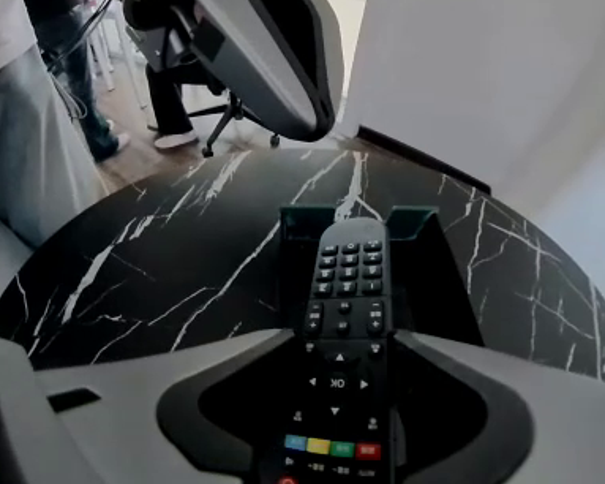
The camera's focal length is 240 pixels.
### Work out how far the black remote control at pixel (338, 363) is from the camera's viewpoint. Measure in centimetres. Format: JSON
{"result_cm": 11.0}

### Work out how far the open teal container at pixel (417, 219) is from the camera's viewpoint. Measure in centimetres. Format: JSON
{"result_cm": 18.7}

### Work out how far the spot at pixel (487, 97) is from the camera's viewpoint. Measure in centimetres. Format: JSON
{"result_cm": 86.0}

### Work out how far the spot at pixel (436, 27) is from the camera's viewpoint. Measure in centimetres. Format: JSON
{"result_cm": 78.4}

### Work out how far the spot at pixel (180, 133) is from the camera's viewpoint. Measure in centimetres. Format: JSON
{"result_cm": 136.2}

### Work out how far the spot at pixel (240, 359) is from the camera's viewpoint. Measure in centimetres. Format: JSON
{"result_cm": 8.5}

